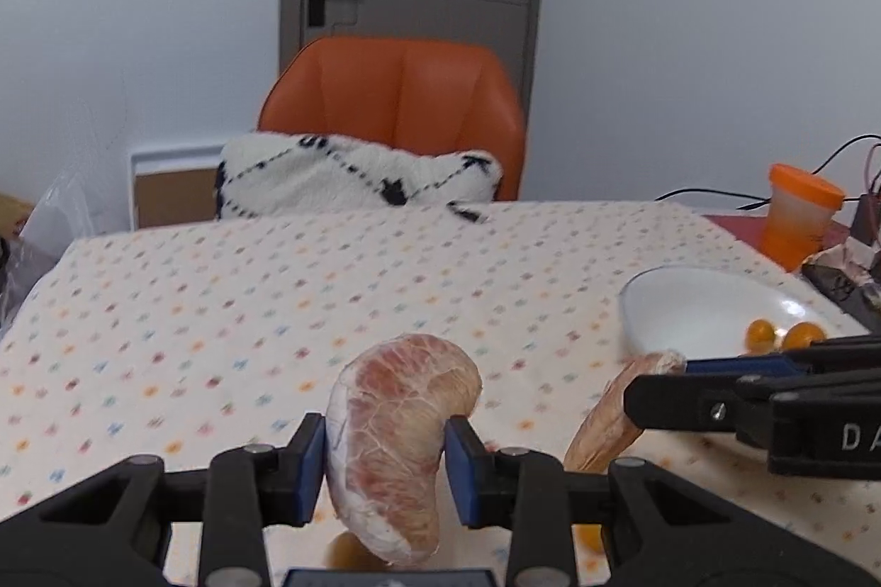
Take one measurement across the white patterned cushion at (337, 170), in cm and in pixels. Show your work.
True size ≈ 47.1 cm
Edges: (218, 176), (500, 163)
Size in the image = sqrt((500 - 218)^2 + (176 - 163)^2) = 282 px
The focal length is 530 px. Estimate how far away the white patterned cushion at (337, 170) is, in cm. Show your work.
Distance from the camera = focal length * true size / size in the image = 530 * 47.1 / 282 = 88.5 cm
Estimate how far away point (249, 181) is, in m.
0.82
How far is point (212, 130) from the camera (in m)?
1.55
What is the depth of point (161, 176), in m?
1.47
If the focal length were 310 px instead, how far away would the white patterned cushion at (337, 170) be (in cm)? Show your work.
Distance from the camera = focal length * true size / size in the image = 310 * 47.1 / 282 = 51.8 cm
